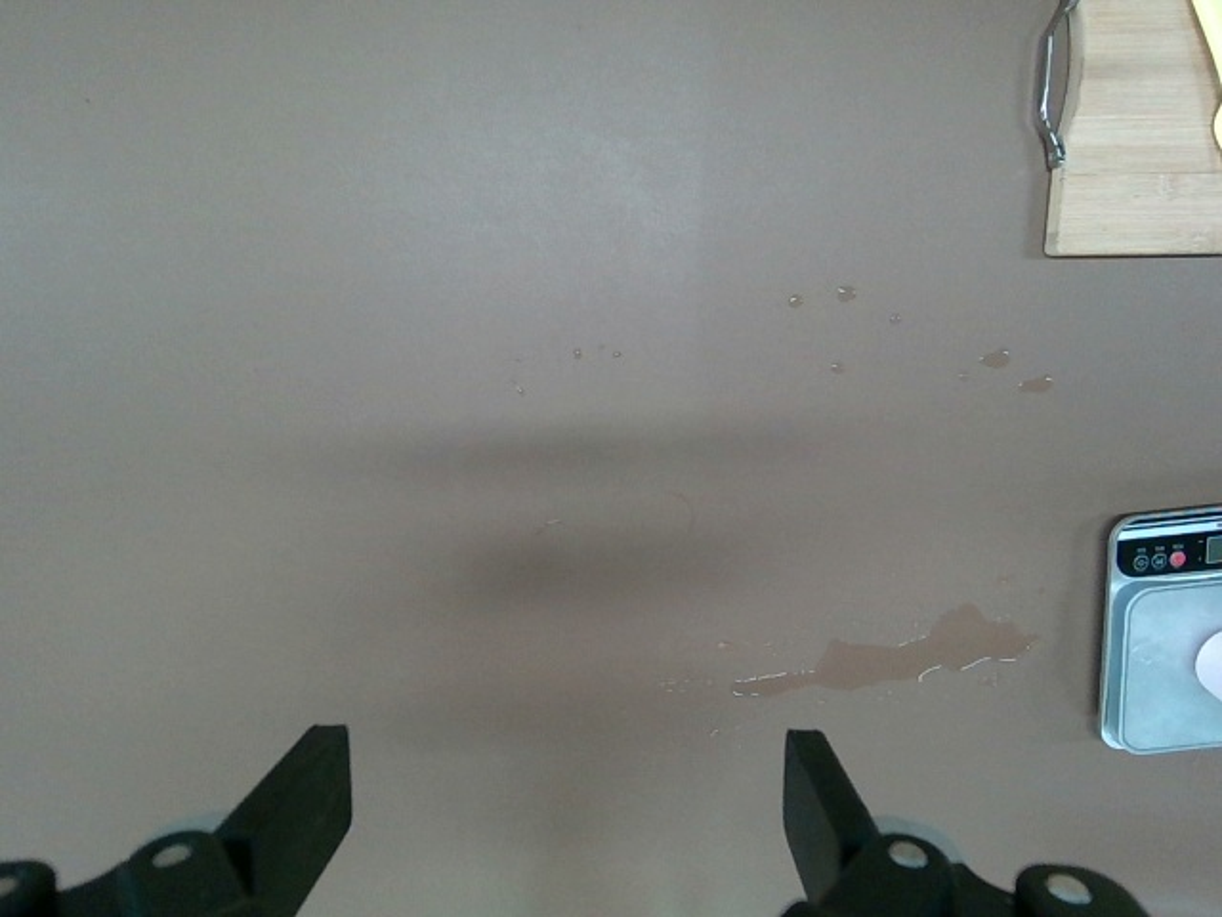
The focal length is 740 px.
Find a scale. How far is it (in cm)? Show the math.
Pixel: (1159, 679)
Opposite edges: (1160, 512), (1160, 751)
Size in the image = 751 - 512 = 239 px
Physical size ≈ 19.7 cm
Depth = focal length × physical size / size in the image = 740 × 19.7 / 239 = 61.0 cm
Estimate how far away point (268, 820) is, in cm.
11.6
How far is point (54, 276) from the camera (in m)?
0.51
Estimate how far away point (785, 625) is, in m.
0.59
